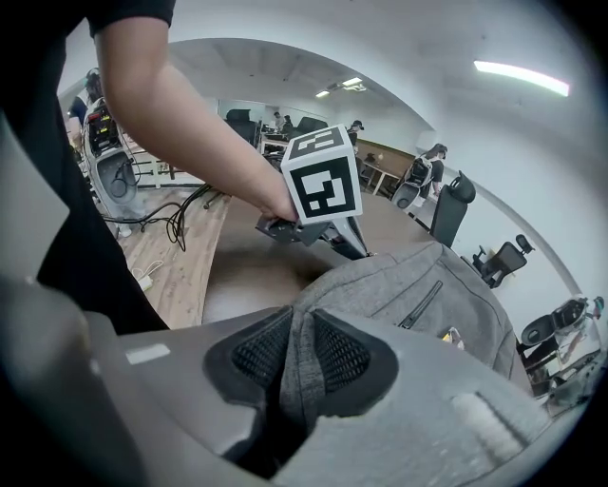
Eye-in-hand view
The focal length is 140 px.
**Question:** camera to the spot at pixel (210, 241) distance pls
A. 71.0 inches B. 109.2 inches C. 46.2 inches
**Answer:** C. 46.2 inches

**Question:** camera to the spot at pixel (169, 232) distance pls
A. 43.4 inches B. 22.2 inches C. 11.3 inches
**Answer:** A. 43.4 inches

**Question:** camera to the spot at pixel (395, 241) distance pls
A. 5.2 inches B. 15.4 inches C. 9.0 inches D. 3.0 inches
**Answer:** B. 15.4 inches

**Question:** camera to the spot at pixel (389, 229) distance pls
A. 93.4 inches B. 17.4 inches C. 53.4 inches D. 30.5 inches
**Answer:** B. 17.4 inches

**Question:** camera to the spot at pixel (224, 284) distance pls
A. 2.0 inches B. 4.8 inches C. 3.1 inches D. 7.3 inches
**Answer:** D. 7.3 inches

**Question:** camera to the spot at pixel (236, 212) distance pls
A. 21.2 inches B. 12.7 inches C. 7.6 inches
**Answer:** B. 12.7 inches

